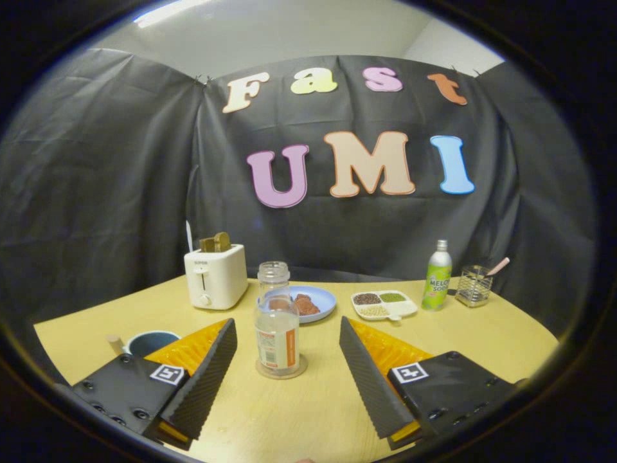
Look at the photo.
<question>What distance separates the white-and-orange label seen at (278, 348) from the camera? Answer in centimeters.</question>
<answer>around 22.5 centimeters</answer>
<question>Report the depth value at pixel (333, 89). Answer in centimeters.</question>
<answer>around 80.7 centimeters</answer>
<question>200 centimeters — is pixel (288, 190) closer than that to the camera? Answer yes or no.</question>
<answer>yes</answer>
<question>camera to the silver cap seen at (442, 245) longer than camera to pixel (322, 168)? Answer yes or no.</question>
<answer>no</answer>
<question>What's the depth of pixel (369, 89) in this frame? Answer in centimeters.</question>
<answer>around 76.3 centimeters</answer>
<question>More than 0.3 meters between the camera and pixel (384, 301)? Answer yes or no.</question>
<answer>yes</answer>
